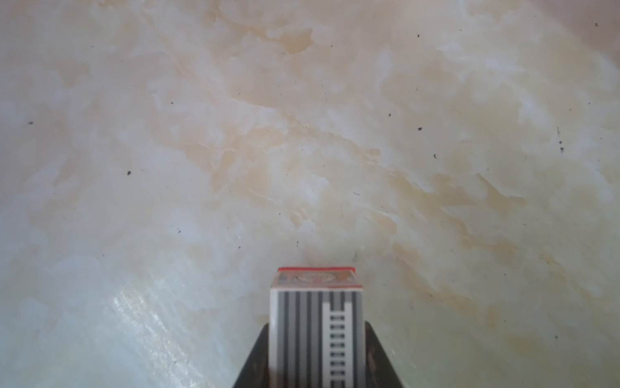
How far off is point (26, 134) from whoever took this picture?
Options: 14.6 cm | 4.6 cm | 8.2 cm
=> 14.6 cm
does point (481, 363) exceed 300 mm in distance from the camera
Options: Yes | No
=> No
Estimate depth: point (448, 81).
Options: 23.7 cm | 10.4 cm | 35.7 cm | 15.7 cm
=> 15.7 cm
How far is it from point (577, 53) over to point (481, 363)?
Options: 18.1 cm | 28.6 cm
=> 18.1 cm
